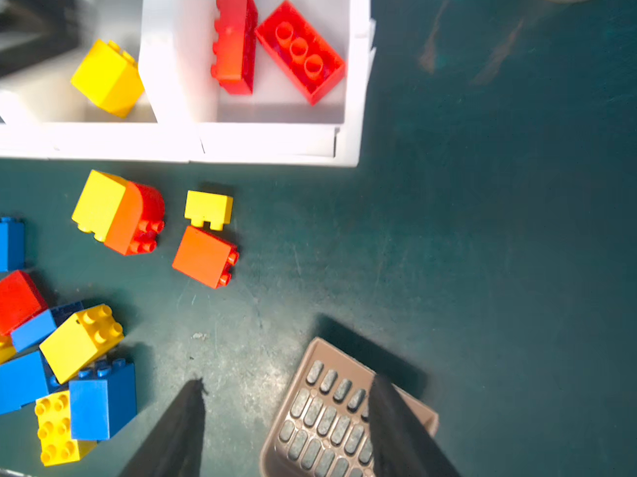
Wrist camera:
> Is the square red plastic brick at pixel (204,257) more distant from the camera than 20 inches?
no
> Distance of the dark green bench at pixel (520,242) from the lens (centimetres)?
24.3 centimetres
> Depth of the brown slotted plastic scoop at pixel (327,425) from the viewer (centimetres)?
24.6 centimetres
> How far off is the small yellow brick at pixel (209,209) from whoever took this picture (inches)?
9.4 inches
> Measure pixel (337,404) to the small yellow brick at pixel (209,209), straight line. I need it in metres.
0.160 metres
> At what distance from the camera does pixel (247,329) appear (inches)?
9.9 inches
